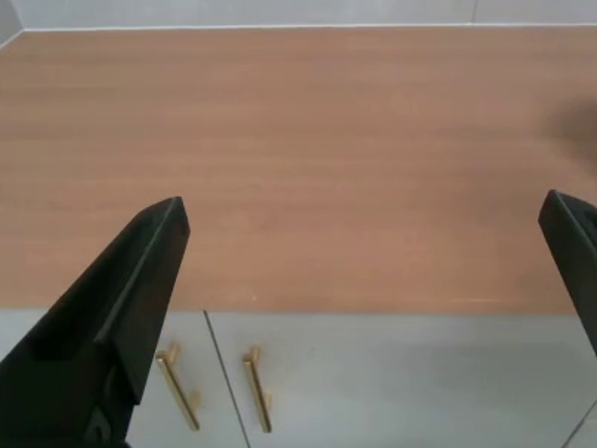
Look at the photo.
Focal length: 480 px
* **the surface at (265,333) distance to camera:** 16.6 in
* **the surface at (582,139) vs the surface at (538,55) closest:** The surface at (582,139)
* **distance between the surface at (538,55) and the surface at (282,145):** 18.1 in
* **depth reading for the surface at (594,117):** 22.4 in
* **distance camera to the surface at (473,195):** 18.3 in
* **the surface at (282,145) depth:** 21.6 in
* **line length the surface at (594,117) to the surface at (79,206):** 23.5 in
